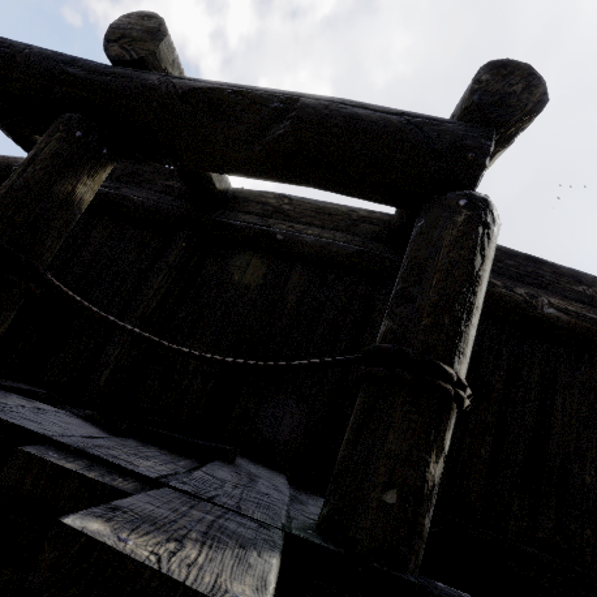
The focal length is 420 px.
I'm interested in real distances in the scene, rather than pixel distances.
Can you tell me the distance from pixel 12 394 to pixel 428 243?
278 cm

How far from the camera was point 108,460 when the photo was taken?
5.08ft

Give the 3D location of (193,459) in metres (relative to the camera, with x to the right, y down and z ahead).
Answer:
(-0.65, 0.99, 2.43)

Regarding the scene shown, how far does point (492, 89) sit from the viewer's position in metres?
2.48

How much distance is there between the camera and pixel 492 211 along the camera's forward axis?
226 centimetres

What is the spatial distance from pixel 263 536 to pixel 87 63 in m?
2.81

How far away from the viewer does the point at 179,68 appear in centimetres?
302

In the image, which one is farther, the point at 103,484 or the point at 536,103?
the point at 536,103

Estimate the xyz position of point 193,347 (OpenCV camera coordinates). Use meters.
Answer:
(-1.08, 0.51, 4.15)

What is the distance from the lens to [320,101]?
2.44m

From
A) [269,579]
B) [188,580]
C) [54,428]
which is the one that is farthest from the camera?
[54,428]

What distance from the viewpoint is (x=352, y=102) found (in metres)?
2.46

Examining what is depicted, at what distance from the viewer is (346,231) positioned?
4780 mm

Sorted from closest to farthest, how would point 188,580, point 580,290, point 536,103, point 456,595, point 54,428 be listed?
point 188,580 → point 456,595 → point 54,428 → point 536,103 → point 580,290

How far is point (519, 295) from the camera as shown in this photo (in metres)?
4.46

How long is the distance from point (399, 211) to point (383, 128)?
1907 mm

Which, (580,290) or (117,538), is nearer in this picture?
(117,538)

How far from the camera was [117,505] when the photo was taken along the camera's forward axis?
107cm

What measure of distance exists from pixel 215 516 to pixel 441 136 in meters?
2.11

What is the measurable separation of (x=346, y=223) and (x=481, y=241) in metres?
2.77

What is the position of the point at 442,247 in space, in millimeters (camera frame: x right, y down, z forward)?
(684, -238, 2115)

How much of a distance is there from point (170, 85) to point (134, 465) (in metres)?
2.08

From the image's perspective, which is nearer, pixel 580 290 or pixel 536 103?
pixel 536 103
